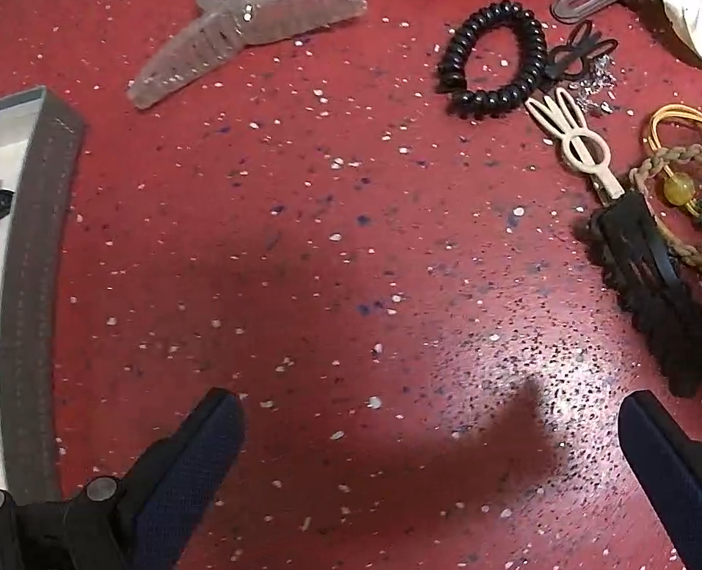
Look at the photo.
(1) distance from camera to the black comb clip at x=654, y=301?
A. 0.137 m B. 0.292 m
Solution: A
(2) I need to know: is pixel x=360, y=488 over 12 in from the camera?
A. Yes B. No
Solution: B
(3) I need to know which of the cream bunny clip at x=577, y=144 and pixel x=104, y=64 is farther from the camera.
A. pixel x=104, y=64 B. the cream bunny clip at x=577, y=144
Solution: A
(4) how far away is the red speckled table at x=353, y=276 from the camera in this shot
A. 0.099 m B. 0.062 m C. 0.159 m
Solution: C
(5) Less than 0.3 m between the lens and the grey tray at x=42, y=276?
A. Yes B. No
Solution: A
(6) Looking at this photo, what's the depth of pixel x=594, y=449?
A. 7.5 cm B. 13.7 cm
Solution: B
